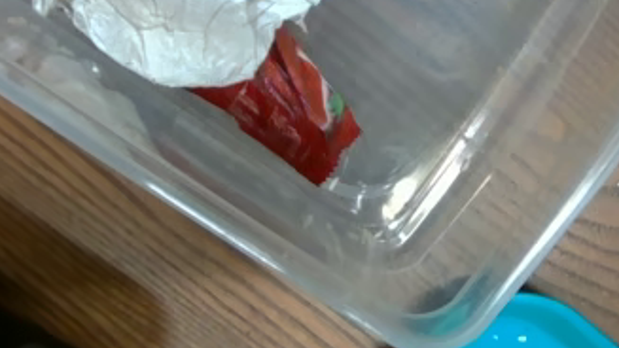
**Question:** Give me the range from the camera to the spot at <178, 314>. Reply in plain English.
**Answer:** Measured from the camera, the spot at <178, 314> is 270 millimeters away.

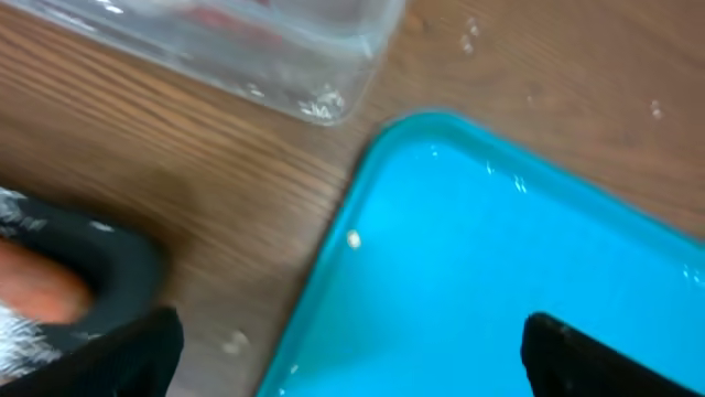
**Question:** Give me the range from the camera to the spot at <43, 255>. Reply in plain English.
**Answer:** Measured from the camera, the spot at <43, 255> is 189 millimeters away.

